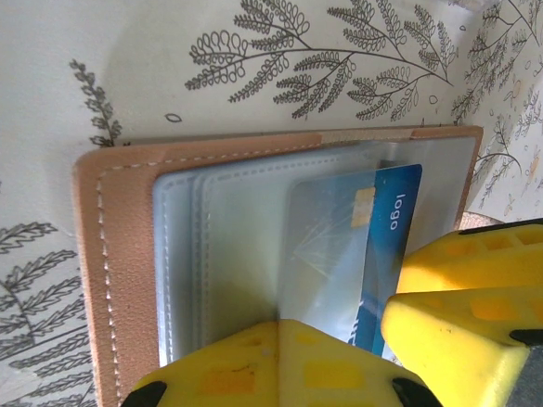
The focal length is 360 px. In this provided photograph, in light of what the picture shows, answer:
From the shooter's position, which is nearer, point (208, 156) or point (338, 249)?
point (208, 156)

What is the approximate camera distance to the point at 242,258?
3.24 inches

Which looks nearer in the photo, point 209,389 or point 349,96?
point 209,389

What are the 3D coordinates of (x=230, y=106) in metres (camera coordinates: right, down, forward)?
(-0.009, -0.021, 0.077)

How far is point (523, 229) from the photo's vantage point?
5.06 inches

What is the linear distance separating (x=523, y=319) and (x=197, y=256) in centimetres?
8.0

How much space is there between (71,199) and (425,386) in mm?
69

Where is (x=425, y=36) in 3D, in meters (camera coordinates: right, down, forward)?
(0.050, -0.054, 0.116)

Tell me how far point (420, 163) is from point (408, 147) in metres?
0.011

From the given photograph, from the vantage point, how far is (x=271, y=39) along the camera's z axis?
79 millimetres

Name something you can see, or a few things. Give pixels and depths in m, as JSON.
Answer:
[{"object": "open card holder", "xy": [121, 262], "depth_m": 0.068}]

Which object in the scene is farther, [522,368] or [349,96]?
[349,96]

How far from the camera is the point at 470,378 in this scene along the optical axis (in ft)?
0.287

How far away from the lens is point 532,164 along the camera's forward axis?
247mm

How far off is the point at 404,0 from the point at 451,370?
0.103 m

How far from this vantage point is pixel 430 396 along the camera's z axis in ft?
0.190

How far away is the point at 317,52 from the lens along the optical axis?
0.290ft

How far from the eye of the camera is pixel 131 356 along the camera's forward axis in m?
0.075
